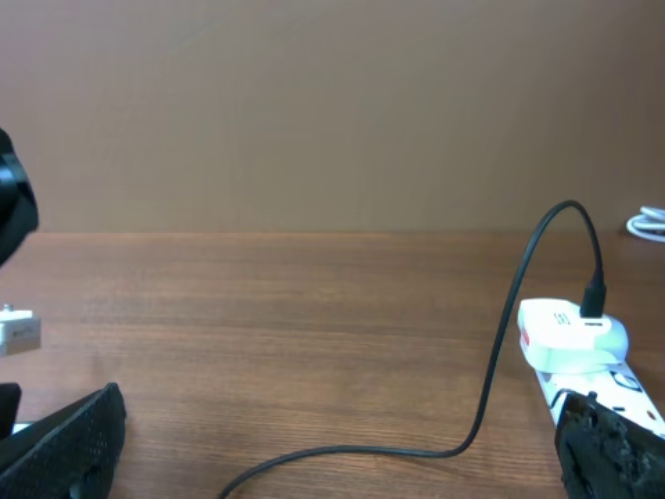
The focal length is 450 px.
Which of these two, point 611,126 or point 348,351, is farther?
point 611,126

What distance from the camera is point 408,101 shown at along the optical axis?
563mm

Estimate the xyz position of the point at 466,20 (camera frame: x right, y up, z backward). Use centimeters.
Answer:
(15.6, 26.7, -51.6)

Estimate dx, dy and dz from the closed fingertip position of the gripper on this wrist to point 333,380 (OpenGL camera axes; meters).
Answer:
(-0.001, -0.074, -0.278)

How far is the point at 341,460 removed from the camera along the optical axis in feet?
0.989

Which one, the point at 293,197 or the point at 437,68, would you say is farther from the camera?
the point at 293,197

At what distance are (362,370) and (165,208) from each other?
42.5cm

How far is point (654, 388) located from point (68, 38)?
73.4cm

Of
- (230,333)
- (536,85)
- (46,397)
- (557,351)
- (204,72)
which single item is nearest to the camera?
(557,351)

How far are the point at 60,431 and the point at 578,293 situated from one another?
1.652 ft

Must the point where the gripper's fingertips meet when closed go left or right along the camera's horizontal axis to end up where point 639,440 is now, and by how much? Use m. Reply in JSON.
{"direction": "right", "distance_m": 0.047}

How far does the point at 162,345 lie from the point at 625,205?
59.9cm

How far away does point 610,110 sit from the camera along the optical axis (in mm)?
543

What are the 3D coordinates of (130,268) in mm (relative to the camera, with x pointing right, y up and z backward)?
(-257, -24, -576)

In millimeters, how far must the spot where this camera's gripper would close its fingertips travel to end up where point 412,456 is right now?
238

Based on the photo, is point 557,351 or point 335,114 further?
point 335,114

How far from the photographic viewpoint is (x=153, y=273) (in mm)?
561

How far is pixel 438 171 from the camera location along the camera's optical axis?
1.961 ft

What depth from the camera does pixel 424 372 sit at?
376 millimetres

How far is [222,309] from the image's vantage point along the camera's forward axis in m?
0.477

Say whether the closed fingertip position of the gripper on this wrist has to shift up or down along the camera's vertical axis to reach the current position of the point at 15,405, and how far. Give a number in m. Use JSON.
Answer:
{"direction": "down", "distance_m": 0.057}

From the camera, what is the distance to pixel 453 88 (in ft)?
1.804

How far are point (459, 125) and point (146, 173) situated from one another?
0.437m

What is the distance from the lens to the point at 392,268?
540 mm

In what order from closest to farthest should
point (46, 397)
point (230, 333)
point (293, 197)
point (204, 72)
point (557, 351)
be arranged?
point (557, 351)
point (46, 397)
point (230, 333)
point (204, 72)
point (293, 197)

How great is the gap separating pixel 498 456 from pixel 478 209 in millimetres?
384

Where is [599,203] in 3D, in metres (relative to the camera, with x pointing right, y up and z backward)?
(0.360, 0.063, -0.595)
